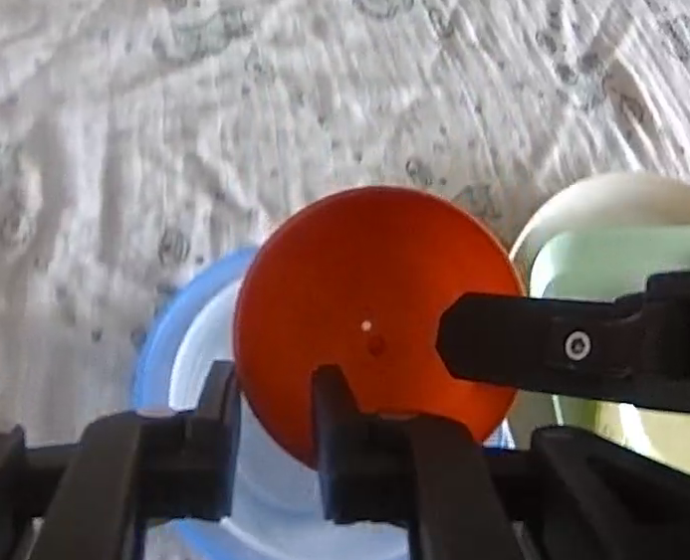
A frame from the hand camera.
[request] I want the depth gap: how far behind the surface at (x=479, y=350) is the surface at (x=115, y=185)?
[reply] 0.131 metres
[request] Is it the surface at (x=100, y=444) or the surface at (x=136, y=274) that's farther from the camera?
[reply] The surface at (x=136, y=274)
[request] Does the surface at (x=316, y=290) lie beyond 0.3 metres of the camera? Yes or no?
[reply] No
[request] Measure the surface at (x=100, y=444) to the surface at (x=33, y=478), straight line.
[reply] 0.010 metres
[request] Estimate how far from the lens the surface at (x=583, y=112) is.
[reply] 0.343 metres
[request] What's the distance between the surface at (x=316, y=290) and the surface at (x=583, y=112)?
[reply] 0.241 metres
